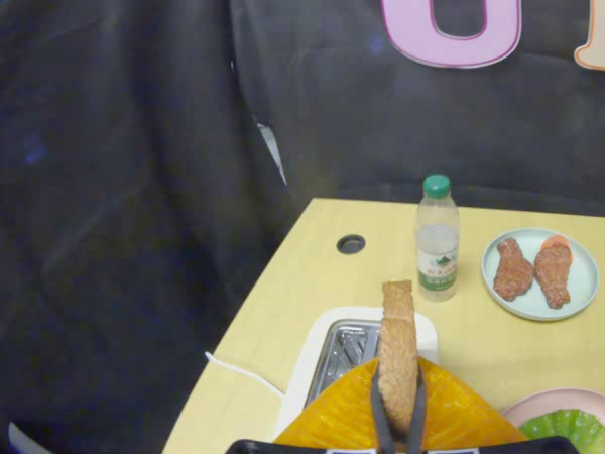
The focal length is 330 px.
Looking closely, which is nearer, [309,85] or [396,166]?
[309,85]

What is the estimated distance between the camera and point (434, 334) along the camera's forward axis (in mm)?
266

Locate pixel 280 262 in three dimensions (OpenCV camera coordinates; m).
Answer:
(-0.045, 0.080, 0.653)

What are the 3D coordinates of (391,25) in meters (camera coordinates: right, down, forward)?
(0.148, -0.487, 0.556)

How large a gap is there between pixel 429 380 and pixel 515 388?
34.6 centimetres

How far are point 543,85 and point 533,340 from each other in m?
0.57

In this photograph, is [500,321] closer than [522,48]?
Yes

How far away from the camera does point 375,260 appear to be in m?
0.59

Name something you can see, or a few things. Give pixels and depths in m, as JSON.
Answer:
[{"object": "bread slice", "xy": [397, 334], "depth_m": 0.122}]

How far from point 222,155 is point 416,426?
0.72 m

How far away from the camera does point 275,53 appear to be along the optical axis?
658 millimetres

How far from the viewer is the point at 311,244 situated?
67.8 centimetres

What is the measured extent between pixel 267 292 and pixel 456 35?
680 mm

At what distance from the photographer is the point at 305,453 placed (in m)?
0.07

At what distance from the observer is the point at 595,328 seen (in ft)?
1.06

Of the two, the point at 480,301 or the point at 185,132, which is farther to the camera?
the point at 185,132

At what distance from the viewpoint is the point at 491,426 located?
0.231 ft

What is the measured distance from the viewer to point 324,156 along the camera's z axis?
829 mm
